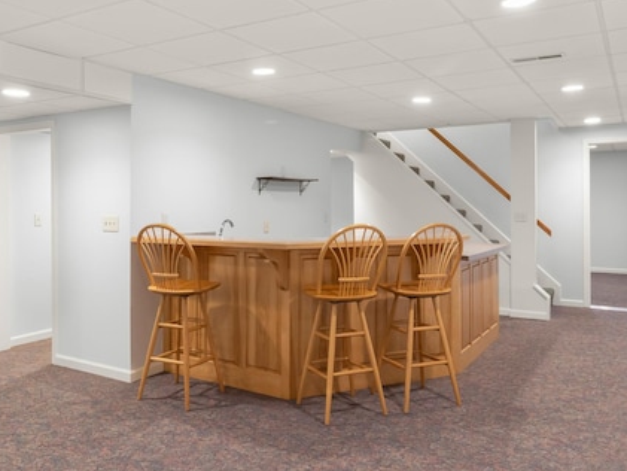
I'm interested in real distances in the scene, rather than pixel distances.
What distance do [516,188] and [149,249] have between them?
15.9 feet

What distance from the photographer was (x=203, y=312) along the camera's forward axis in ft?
13.3

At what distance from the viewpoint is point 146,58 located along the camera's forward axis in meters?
3.93

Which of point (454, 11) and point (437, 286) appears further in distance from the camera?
point (437, 286)

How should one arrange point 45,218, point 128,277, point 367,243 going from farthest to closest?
point 45,218
point 128,277
point 367,243

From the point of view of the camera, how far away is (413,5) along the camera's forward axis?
3.02 meters

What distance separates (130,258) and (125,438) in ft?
4.92

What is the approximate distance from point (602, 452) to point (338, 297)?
5.32ft

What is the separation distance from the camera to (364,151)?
27.4 feet

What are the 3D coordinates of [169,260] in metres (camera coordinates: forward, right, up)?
(4.00, -1.02, -0.17)

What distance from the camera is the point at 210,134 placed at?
516 cm

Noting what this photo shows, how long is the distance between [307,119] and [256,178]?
4.39 feet

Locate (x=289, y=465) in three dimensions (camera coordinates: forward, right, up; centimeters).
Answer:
(296, -13, -117)

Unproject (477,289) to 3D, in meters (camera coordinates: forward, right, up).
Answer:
(5.22, 1.44, -0.48)

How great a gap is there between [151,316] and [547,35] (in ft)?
11.3

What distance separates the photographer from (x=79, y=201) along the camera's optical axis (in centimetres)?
459

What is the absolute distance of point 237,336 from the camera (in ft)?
13.7

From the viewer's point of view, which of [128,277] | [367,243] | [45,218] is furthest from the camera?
[45,218]

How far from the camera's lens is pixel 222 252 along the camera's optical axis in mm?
4199

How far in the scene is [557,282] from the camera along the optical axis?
8190 millimetres

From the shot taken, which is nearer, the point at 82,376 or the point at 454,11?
the point at 454,11

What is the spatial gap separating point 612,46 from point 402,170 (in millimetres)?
4439

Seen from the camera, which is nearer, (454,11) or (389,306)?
(454,11)
